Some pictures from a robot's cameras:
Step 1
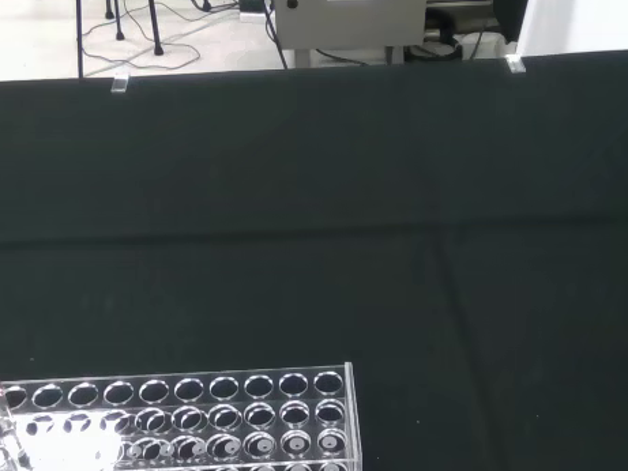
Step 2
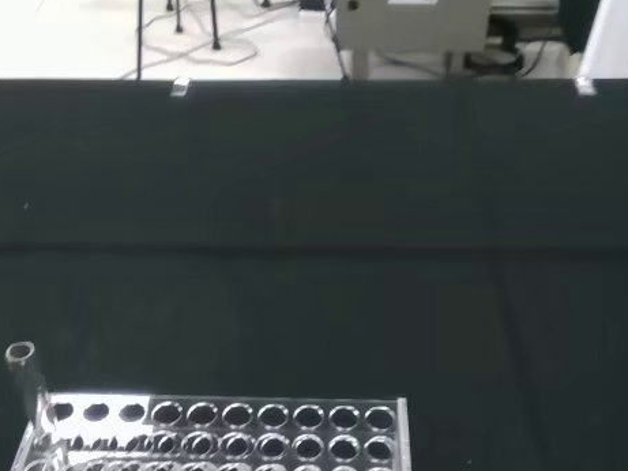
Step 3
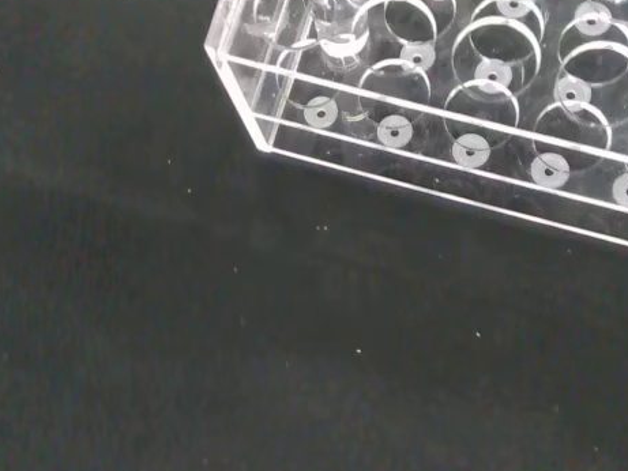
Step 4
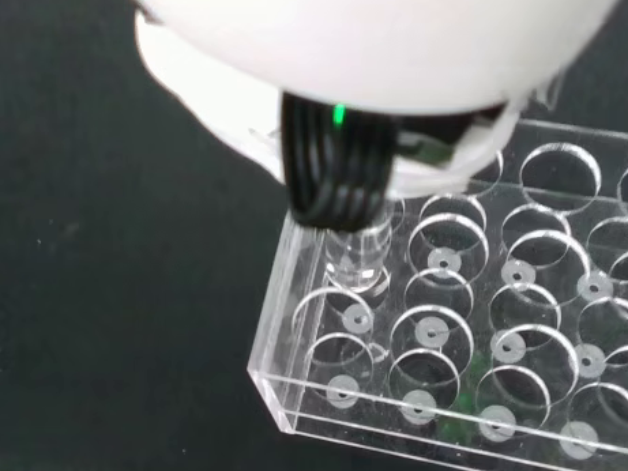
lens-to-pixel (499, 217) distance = 28.3cm
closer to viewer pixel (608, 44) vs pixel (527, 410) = pixel (527, 410)
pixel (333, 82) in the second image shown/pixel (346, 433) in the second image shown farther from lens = pixel (333, 82) in the second image shown
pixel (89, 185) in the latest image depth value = 30.1cm
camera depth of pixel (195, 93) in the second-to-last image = 27.3cm
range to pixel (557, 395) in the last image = 25.6cm
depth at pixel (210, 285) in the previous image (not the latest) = 25.8cm
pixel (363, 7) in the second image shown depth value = 230.7cm
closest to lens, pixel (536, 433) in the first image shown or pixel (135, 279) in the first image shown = pixel (536, 433) in the first image shown
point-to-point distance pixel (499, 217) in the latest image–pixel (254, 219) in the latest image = 8.4cm
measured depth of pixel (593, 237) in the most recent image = 27.7cm
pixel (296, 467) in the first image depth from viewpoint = 57.2cm
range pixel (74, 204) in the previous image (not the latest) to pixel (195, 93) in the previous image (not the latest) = 5.3cm
